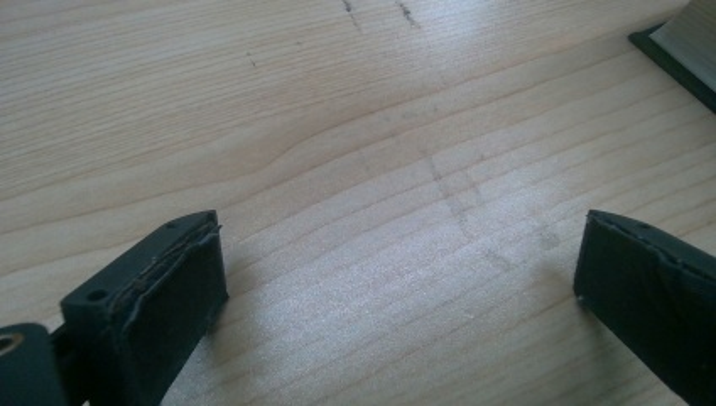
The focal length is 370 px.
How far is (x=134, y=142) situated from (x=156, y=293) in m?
0.077

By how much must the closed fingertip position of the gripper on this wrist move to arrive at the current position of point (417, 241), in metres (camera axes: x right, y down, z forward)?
(0.007, 0.003, -0.010)

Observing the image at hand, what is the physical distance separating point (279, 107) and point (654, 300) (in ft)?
0.367

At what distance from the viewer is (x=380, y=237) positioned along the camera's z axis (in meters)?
0.104

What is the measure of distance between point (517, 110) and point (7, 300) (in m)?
0.160

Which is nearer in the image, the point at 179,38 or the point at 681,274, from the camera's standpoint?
the point at 681,274

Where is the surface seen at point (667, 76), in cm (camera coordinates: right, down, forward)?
(11.0, -4.5, 12.9)

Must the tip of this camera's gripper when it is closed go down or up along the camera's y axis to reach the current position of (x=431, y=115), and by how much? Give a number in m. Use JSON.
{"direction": "up", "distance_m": 0.037}

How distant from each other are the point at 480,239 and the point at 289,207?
0.056 meters

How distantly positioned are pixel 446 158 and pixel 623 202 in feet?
0.175

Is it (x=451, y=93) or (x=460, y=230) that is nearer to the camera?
(x=460, y=230)

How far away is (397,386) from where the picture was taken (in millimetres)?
87

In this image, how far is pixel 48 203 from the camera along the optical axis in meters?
0.110

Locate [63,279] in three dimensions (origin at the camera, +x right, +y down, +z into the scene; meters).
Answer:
(-0.081, 0.021, 0.100)

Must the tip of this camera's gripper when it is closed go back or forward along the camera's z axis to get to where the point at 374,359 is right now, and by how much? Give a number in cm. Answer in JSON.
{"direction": "back", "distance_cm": 2.4}

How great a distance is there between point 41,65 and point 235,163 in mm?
90

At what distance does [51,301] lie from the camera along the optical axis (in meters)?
0.097

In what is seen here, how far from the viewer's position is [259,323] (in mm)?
94

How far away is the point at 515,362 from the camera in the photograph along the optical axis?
8.9 centimetres

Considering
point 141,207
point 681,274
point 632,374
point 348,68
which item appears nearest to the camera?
point 681,274

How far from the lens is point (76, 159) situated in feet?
0.383

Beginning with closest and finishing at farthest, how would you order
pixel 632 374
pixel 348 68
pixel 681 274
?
1. pixel 681 274
2. pixel 632 374
3. pixel 348 68

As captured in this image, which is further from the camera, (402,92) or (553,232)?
(402,92)

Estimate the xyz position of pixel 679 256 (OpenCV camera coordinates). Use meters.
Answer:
(0.056, 0.009, 0.064)

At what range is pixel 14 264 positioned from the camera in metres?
0.102

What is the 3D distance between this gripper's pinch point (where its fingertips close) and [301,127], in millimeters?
44

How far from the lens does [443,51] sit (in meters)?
0.136
